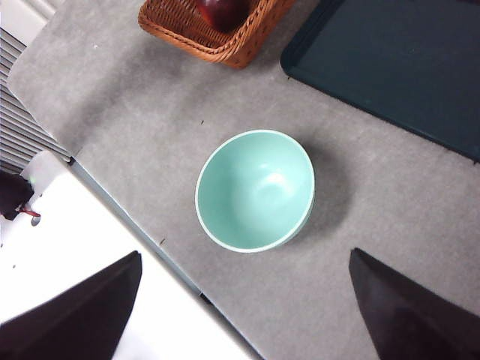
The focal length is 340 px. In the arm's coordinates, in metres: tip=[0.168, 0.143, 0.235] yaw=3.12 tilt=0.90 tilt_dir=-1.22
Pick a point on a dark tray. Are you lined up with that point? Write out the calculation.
Dark tray: at (399, 59)
Where the gripper would land, going straight down: (345, 308)
Error right in the picture ~ 0.087 m
Error up in the picture ~ 0.243 m
Picture right, in the arm's axes = (cos(yaw), sin(yaw)) = (cos(3.12), sin(3.12)) = (-1.000, 0.022)
Picture up, in the arm's axes = (-sin(yaw), cos(yaw)) = (-0.022, -1.000)
Move = error right * picture right + error up * picture up = 0.087 * (-1.000, 0.022) + 0.243 * (-0.022, -1.000) = (-0.092, -0.241) m
Target = tip + move = (0.168, 0.143) + (-0.092, -0.241) = (0.076, -0.098) m
Length of the move = sqrt((-0.092)**2 + (-0.241)**2) = 0.258 m
Lined up (within 0.02 m)? 0.258 >= 0.02, so no
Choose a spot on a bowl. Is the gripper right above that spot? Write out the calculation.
Bowl: at (256, 189)
Where the gripper would land, going straight down: (345, 308)
Error right in the picture ~ -0.080 m
Error up in the picture ~ 0.124 m
Picture right, in the arm's axes = (cos(yaw), sin(yaw)) = (cos(3.12), sin(3.12)) = (-1.000, 0.022)
Picture up, in the arm's axes = (-sin(yaw), cos(yaw)) = (-0.022, -1.000)
Move = error right * picture right + error up * picture up = -0.080 * (-1.000, 0.022) + 0.124 * (-0.022, -1.000) = (0.077, -0.126) m
Target = tip + move = (0.168, 0.143) + (0.077, -0.126) = (0.245, 0.017) m
Length of the move = sqrt(0.077**2 + (-0.126)**2) = 0.148 m
Lined up (within 0.02 m)? 0.148 >= 0.02, so no
